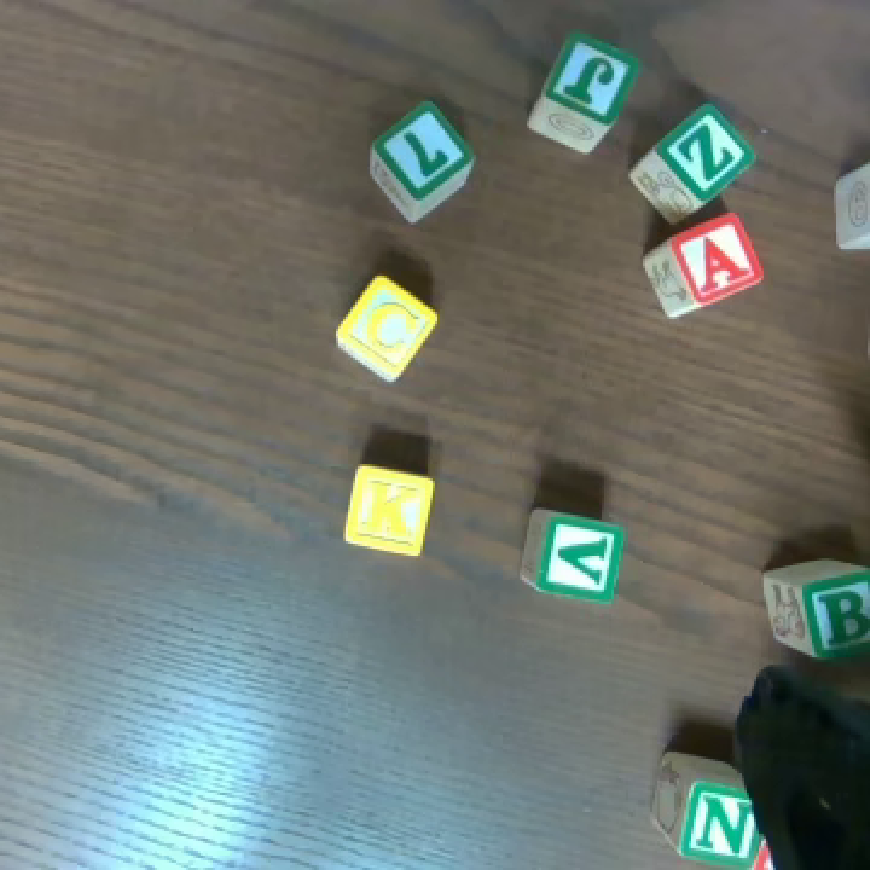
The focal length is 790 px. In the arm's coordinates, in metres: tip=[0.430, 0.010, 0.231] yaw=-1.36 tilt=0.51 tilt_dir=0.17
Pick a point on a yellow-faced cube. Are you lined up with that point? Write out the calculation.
Yellow-faced cube: pixel (392, 494)
Going straight down, the gripper lands at: (337, 544)
Gap right in the image ~ 0.021 m
Gap up in the image ~ 0.022 m
Image right, in the arm's axes = (cos(yaw), sin(yaw)) = (cos(-1.36), sin(-1.36)) = (0.209, -0.978)
Image up, in the arm's axes = (-sin(yaw), cos(yaw)) = (0.978, 0.209)
Move = gap right * image right + gap up * image up = 0.021 * (0.209, -0.978) + 0.022 * (0.978, 0.209) = (0.026, -0.016) m
New position = tip + move = (0.430, 0.010) + (0.026, -0.016) = (0.456, -0.006) m
Distance to move = sqrt(0.026**2 + (-0.016)**2) = 0.031 m
Lined up (within 0.02 m)? 0.031 >= 0.02, so no
